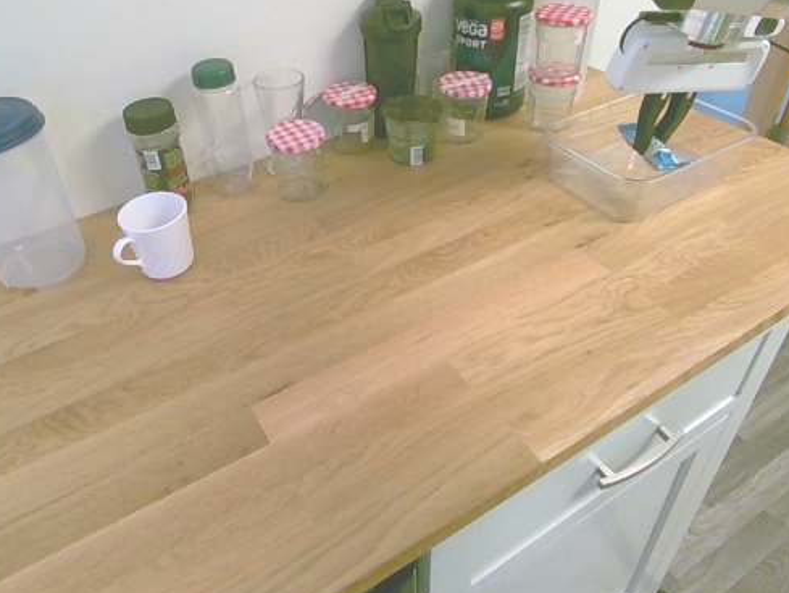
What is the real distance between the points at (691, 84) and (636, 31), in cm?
11.4
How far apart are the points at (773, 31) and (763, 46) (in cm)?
2.3
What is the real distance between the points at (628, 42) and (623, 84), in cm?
4.9
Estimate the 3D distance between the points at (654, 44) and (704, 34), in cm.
5.2
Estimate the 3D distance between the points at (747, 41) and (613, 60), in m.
0.152
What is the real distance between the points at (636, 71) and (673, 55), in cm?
4.8
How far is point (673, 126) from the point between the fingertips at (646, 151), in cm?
4.7
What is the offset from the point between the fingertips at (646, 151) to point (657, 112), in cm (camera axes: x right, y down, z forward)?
-1.1, -4.3, -5.4
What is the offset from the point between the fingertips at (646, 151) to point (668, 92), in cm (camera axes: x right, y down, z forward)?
-0.5, -6.4, -7.0
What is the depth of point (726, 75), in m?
0.785
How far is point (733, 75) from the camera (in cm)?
78.7
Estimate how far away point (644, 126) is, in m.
0.832
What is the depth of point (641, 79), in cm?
76.2
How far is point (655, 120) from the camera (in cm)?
81.7
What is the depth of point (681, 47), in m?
0.745
